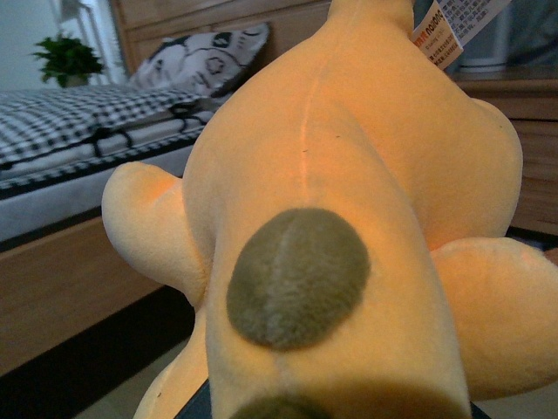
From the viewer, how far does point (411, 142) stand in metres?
0.092

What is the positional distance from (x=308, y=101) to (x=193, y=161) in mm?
46

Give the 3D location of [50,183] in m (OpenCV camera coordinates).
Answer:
(-0.379, -0.049, 0.569)

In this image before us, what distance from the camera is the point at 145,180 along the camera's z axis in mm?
129

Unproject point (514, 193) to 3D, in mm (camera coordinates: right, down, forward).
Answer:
(77, -7, 113)

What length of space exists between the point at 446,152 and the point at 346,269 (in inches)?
2.47

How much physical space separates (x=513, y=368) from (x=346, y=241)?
52mm

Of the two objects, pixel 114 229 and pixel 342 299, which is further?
pixel 114 229

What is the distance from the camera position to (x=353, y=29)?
0.109m

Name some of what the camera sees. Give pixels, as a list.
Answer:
- paper tag (452,30)

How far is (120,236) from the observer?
0.402ft

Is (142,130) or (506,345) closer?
(506,345)

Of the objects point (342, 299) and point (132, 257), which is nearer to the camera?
point (342, 299)

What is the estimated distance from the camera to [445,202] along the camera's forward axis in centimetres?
9.7

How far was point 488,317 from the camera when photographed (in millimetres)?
73

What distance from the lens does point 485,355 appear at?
75 mm

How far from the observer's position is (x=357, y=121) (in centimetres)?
8.7

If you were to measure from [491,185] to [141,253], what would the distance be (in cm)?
11.5
